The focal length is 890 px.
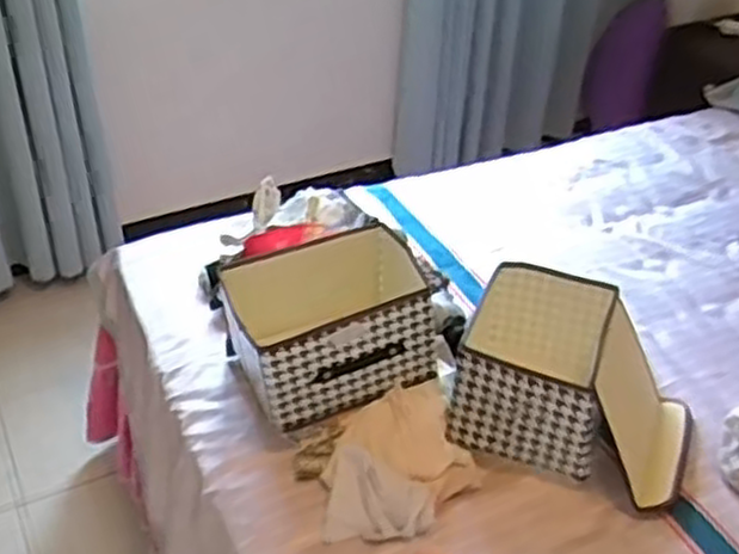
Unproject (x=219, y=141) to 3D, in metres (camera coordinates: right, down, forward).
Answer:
(-0.484, -0.436, 2.848)

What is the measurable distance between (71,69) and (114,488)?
3.201 feet

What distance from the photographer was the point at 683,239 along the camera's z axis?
5.631 feet

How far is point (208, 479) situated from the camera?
1230mm

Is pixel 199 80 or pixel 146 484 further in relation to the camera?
pixel 199 80

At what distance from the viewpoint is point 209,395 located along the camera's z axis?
1.31 meters

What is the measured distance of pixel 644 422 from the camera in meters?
1.23

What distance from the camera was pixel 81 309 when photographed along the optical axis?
7.308 ft

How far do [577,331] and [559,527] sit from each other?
318 mm

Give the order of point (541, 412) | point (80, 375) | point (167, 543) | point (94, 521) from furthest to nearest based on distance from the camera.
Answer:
point (80, 375), point (94, 521), point (167, 543), point (541, 412)

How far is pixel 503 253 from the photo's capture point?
1.70 metres

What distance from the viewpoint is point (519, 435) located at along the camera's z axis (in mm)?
1176

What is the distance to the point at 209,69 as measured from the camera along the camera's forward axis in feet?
8.97

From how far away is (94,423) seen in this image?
1.87m

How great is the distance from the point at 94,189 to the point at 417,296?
1325 mm

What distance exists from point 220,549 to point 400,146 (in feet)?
5.91

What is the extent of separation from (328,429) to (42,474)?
2.911 ft

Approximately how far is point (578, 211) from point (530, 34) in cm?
115.3

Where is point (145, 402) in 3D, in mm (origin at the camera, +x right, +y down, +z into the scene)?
(-384, 215, 1513)

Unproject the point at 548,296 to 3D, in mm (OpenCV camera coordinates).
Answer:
(273, 30, 1352)

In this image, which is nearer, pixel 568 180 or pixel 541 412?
pixel 541 412

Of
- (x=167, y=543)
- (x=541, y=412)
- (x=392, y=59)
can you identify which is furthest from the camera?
(x=392, y=59)

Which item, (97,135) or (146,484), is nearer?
(146,484)
